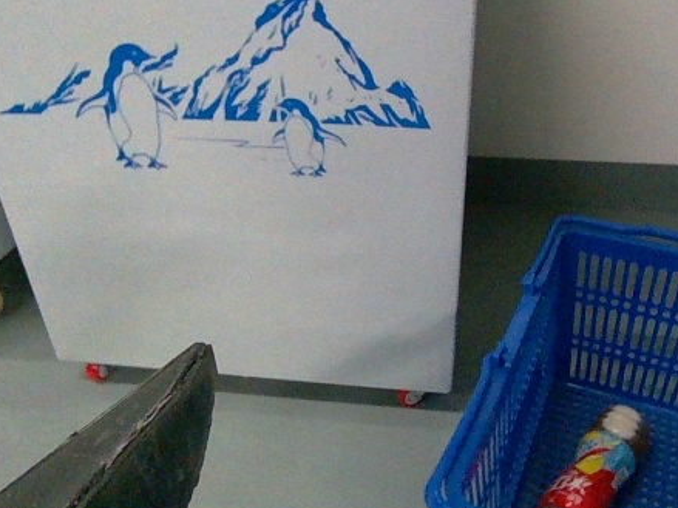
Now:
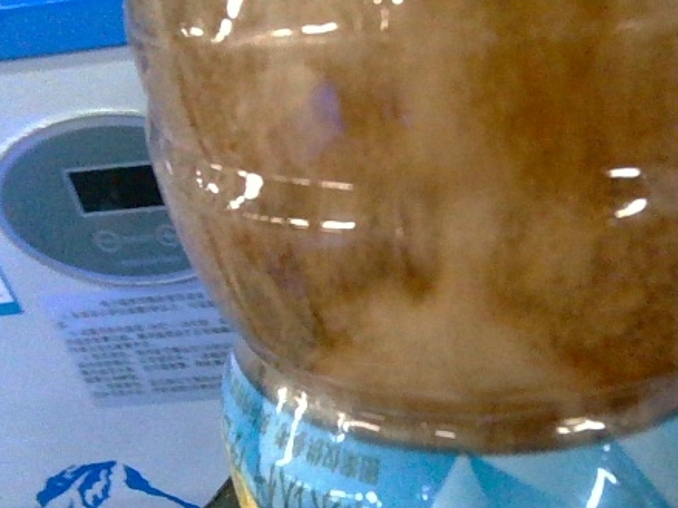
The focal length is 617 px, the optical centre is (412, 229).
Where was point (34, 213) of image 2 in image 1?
out of view
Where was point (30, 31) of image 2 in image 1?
out of view
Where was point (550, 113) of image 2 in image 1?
out of view
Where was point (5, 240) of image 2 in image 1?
out of view
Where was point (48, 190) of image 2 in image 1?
out of view
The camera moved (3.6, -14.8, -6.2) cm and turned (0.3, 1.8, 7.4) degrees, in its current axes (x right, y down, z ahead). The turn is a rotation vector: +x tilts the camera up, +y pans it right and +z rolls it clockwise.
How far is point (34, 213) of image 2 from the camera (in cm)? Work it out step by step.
In image 1: out of view, so can't triangulate
Estimated depth: about 24.3 cm
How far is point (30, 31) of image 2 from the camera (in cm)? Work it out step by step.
In image 1: out of view, so can't triangulate
Estimated depth: about 20.7 cm
